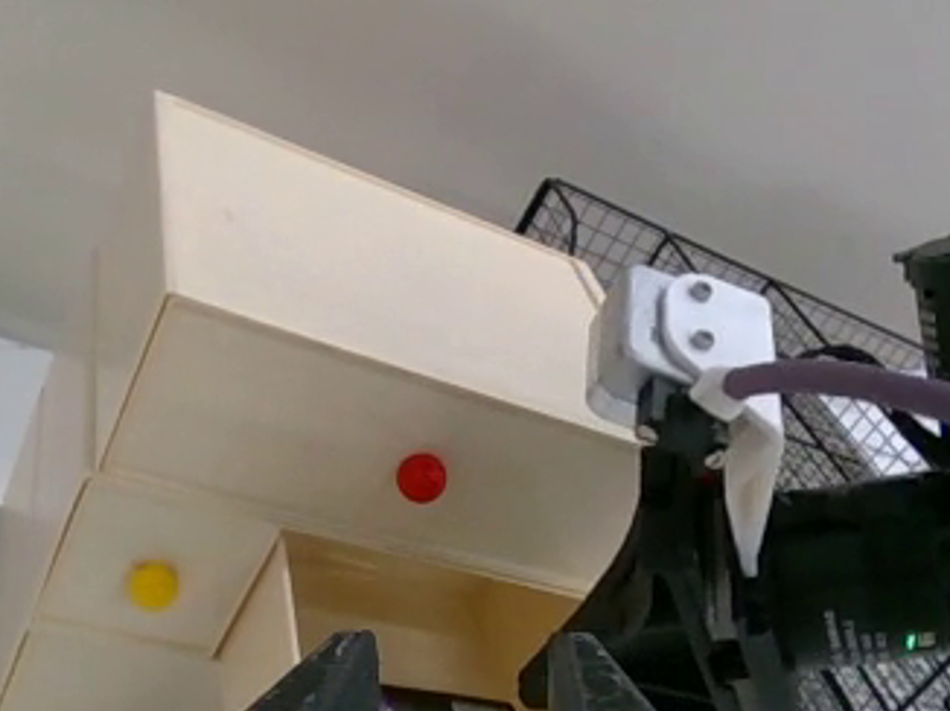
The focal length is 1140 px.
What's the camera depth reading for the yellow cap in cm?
about 43.4 cm
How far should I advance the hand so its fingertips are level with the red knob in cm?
about 20.5 cm
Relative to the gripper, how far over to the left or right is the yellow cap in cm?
12.6 cm left
